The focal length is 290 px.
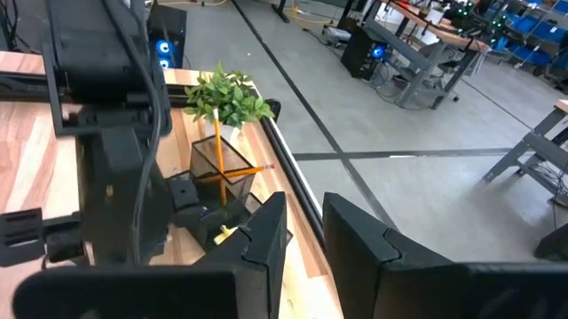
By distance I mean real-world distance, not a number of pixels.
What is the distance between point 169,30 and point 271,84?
110.4 cm

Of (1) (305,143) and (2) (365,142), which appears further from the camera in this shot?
(2) (365,142)

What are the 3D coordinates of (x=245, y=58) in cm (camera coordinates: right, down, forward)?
(-38.8, -103.4, 301.7)

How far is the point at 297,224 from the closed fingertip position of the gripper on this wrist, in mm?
434

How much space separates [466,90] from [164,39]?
13.932 feet

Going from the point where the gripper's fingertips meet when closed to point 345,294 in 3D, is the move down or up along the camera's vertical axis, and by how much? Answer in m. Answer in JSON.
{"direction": "down", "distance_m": 0.021}

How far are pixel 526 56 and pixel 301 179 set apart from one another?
277.94 inches

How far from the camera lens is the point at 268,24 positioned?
4.041 meters

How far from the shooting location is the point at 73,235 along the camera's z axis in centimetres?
28.5

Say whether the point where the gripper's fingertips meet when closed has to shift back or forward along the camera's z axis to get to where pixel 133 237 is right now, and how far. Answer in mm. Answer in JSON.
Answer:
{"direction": "forward", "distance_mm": 99}

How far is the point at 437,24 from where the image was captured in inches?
113.59

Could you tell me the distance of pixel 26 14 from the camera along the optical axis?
207.9cm

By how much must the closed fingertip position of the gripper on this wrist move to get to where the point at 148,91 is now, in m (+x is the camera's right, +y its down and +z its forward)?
(-0.117, -0.071, 0.121)

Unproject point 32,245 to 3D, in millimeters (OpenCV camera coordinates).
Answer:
(-224, 79, 257)

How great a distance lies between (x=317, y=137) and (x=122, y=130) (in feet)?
6.924

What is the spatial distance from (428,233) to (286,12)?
3994 millimetres

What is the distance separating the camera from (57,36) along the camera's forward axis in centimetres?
20.1

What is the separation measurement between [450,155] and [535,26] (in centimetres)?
478.8

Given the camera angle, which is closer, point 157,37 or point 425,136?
point 157,37

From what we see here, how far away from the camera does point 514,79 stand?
5.205 meters

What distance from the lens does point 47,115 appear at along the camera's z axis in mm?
543

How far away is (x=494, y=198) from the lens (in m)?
2.333

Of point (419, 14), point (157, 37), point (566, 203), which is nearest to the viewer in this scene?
point (157, 37)

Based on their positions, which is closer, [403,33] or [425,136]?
[425,136]

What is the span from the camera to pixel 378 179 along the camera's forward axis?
210.4 centimetres

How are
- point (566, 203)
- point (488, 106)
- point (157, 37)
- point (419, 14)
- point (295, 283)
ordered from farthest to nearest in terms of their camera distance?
1. point (488, 106)
2. point (419, 14)
3. point (566, 203)
4. point (157, 37)
5. point (295, 283)

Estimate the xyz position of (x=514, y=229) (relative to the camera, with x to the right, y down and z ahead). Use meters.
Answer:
(1.708, 0.532, 2.108)
